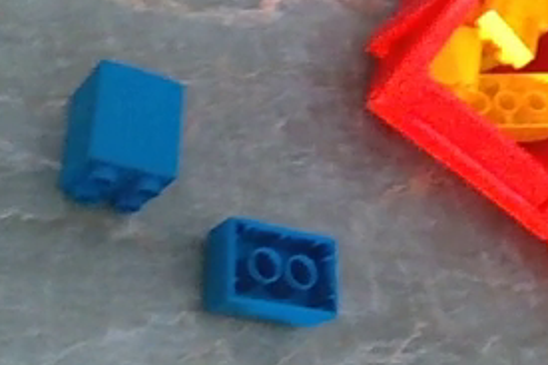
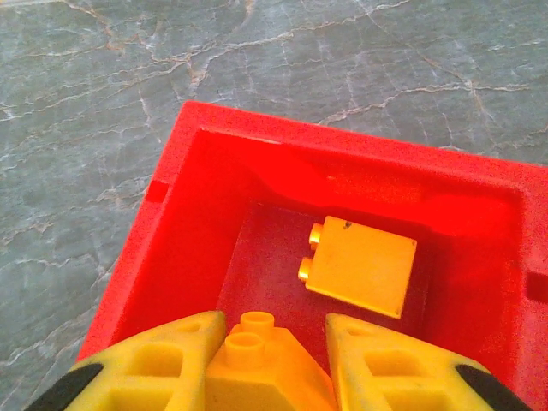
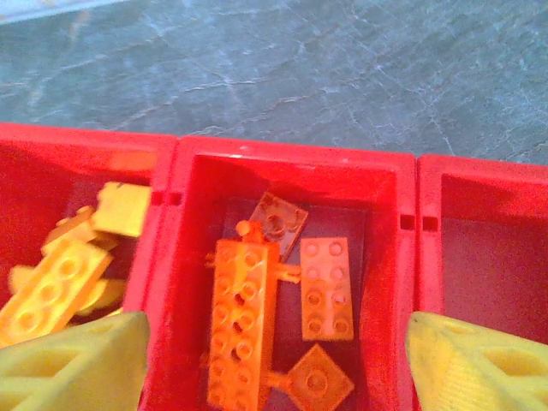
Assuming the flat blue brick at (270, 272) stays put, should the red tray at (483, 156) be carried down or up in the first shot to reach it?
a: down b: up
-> a
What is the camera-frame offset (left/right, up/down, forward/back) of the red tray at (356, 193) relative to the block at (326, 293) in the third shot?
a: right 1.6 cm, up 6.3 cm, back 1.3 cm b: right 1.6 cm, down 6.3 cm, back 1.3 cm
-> a
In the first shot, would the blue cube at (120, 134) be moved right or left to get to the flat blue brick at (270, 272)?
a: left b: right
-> b
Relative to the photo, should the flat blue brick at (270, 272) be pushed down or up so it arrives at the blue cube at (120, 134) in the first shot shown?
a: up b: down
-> a
